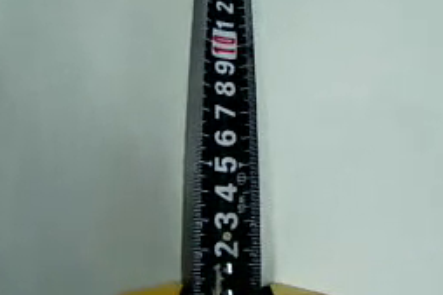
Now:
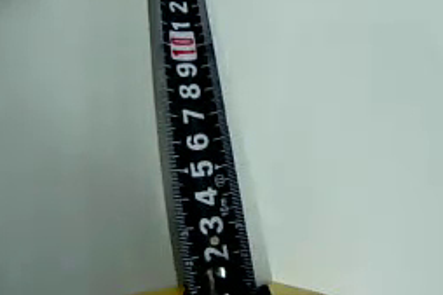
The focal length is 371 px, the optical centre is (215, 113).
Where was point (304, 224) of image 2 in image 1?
[308, 123]
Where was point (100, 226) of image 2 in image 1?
[124, 98]
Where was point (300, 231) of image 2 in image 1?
[304, 128]
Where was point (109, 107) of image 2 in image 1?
[151, 7]
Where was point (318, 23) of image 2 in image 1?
out of view
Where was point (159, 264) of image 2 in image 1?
[171, 137]
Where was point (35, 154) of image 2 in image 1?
[77, 36]
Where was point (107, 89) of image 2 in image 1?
out of view
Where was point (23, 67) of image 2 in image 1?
out of view
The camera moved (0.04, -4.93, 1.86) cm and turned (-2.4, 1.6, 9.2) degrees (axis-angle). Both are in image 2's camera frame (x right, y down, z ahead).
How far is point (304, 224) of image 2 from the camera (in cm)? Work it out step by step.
In image 1: (308, 123)
Lens distortion: too large to triangulate
Depth by eye ≈ 13.1 cm
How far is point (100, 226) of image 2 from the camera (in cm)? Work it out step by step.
In image 1: (124, 98)
Lens distortion: too large to triangulate
Depth by eye ≈ 13.4 cm
